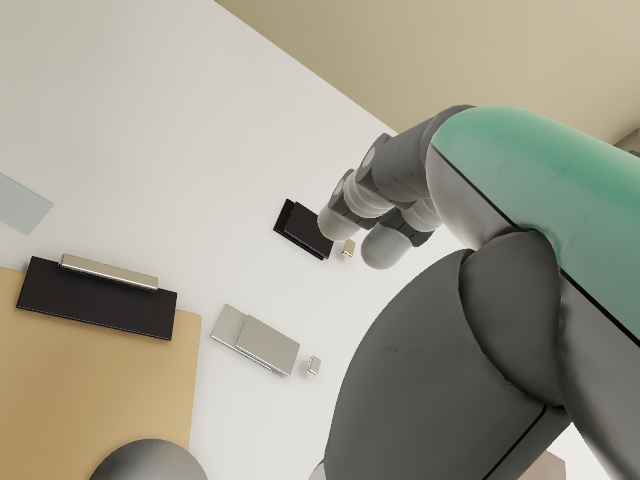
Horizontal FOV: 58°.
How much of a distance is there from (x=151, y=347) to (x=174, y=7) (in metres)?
0.350

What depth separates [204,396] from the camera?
36.8 centimetres

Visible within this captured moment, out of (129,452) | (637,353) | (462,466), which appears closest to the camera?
(637,353)

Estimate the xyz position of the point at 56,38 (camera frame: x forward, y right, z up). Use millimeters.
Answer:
(455, -206, 158)

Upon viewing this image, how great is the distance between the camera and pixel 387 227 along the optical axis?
257 millimetres

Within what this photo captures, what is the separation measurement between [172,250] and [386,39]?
24.12 inches

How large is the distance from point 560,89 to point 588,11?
120mm

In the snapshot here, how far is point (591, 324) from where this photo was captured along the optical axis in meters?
0.080

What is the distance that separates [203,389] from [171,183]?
0.161m

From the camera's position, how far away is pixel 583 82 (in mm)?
866

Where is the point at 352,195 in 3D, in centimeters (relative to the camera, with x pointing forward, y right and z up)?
(22.9, 1.3, 1.7)

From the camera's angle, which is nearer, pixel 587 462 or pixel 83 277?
pixel 83 277

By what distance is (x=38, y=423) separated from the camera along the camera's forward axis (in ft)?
0.995

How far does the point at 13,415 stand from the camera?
11.77 inches

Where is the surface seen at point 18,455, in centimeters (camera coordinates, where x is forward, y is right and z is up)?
(29.1, -15.1, -10.8)

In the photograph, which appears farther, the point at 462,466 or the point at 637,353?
the point at 462,466

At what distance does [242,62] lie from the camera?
0.566m

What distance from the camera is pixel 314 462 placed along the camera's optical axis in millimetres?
386

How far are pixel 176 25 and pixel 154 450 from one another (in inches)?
15.23

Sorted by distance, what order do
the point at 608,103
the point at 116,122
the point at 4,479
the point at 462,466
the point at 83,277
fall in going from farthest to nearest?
the point at 608,103, the point at 116,122, the point at 83,277, the point at 4,479, the point at 462,466

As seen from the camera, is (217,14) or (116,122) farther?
(217,14)

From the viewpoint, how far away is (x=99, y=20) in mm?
491

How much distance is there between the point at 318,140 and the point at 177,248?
0.686ft
